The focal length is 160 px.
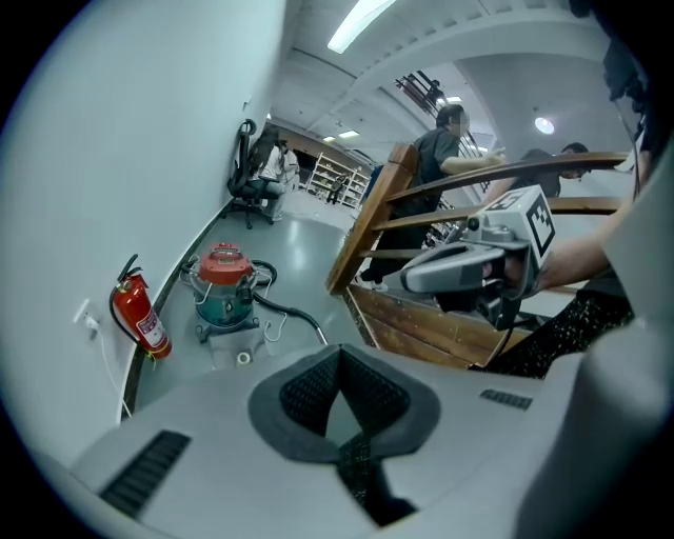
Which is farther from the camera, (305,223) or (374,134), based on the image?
(374,134)

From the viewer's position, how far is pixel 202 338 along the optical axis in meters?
0.609

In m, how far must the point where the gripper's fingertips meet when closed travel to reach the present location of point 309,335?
0.959

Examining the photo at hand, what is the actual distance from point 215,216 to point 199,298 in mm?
1350

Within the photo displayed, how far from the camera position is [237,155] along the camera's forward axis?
1524 millimetres

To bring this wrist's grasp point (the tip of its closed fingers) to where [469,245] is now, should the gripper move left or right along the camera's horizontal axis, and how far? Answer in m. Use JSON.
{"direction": "right", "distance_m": 0.146}

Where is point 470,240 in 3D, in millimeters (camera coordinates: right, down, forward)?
(166, -35, 162)

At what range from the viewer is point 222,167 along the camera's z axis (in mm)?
1220

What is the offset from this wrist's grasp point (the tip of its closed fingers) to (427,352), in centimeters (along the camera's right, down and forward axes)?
(45.9, 37.7, 58.9)

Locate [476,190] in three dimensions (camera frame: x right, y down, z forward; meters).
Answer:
(4.123, -2.325, 3.483)

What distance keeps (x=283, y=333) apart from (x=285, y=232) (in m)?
1.510

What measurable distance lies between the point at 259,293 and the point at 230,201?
5.529 ft

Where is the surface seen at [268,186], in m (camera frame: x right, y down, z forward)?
(-0.796, -0.959, 1.651)

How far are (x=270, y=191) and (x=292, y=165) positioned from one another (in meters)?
1.410

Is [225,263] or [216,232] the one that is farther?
[216,232]

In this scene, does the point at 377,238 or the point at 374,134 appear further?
the point at 374,134

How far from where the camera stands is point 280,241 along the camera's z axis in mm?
1803

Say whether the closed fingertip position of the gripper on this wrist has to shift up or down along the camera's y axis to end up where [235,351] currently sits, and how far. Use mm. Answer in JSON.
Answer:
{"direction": "down", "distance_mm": 355}

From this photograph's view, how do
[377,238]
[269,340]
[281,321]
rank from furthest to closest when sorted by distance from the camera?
[377,238], [281,321], [269,340]

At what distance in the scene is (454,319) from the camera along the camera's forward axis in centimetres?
62.4

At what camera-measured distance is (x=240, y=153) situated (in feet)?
4.342

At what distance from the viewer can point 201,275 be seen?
53.1cm

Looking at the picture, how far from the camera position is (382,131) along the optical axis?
10.421ft

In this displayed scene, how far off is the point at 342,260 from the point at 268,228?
1206 mm

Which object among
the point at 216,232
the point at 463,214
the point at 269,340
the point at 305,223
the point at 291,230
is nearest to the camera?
the point at 463,214

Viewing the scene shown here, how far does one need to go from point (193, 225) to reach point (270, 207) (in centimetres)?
125.5

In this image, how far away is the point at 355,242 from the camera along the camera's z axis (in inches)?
46.52
